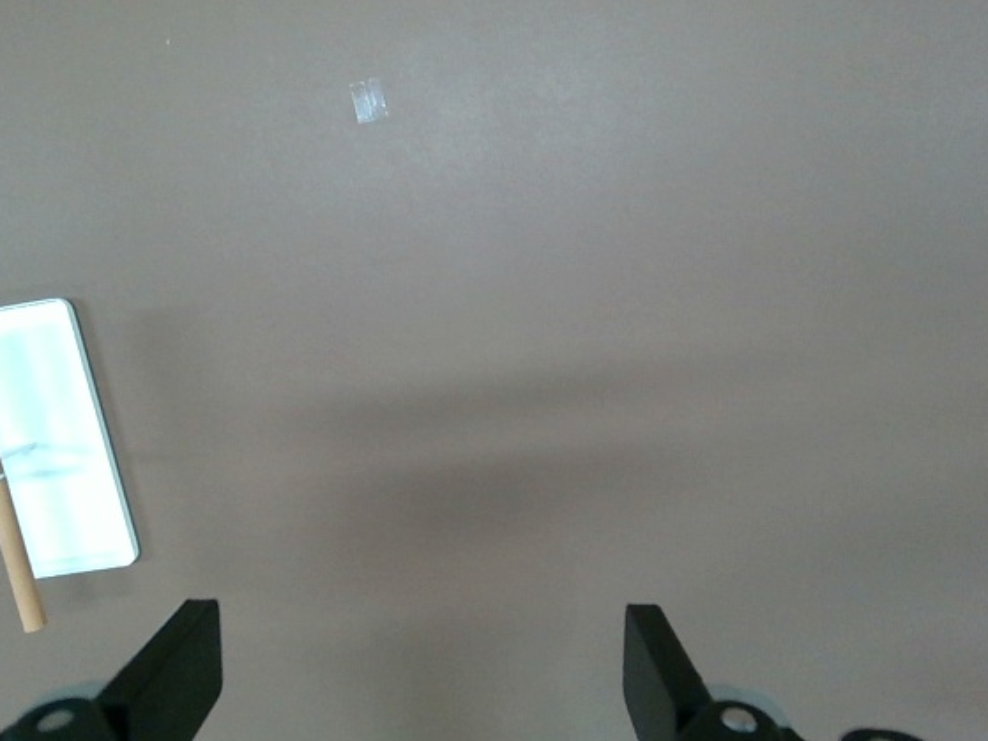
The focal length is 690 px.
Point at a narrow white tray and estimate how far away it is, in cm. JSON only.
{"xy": [25, 349], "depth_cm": 57.8}
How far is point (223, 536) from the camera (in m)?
0.605
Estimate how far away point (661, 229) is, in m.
0.543
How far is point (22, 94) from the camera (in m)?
0.542
